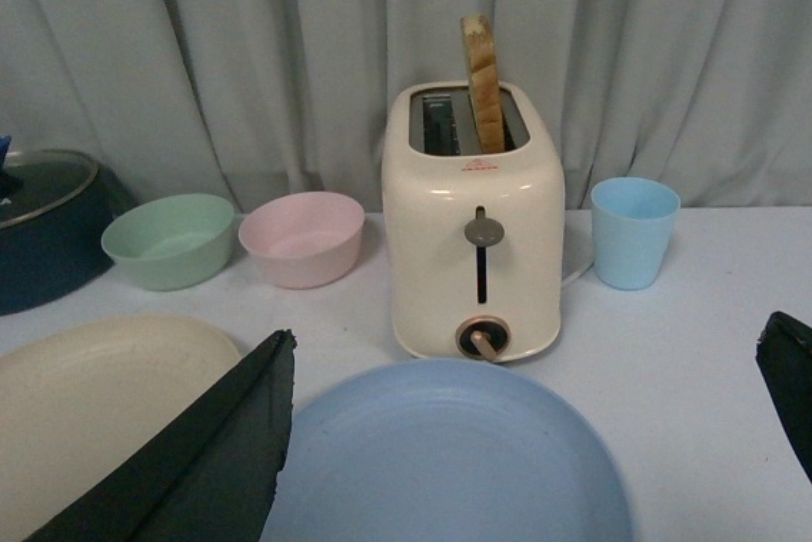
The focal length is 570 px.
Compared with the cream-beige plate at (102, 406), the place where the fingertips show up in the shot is higher.
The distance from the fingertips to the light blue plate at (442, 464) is 305 mm.
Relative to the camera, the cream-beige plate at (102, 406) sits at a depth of 416 mm.
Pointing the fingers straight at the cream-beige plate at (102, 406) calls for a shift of 271 mm to the left and 267 mm down.
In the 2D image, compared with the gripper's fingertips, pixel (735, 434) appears lower.
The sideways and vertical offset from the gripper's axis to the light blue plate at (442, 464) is 19 mm to the left and 260 mm down.
